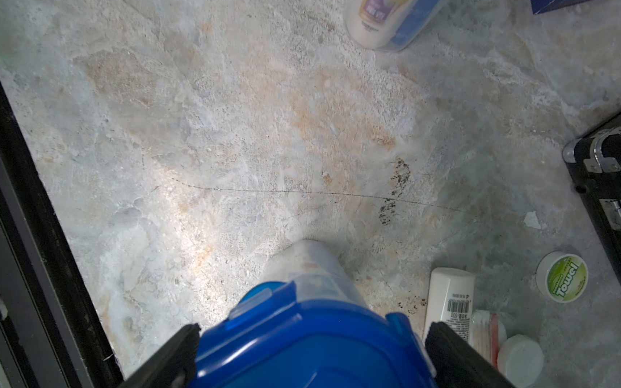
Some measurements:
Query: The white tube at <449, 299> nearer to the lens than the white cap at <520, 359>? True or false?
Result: True
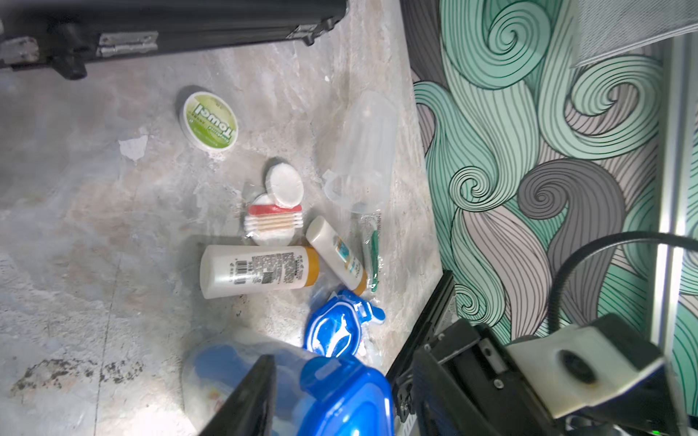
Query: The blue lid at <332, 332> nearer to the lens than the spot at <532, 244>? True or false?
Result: True
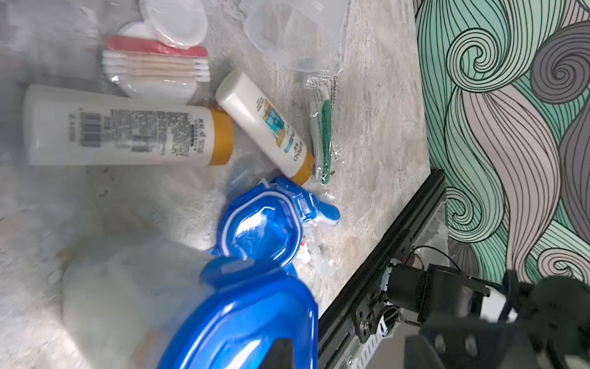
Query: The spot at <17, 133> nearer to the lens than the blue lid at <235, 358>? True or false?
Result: False
